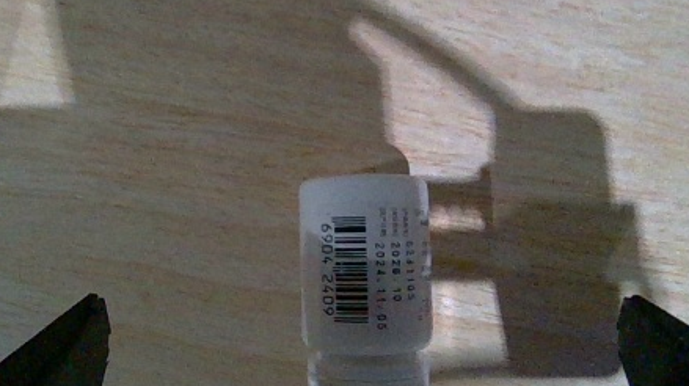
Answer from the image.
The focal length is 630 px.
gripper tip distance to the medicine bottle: 1.2 in.
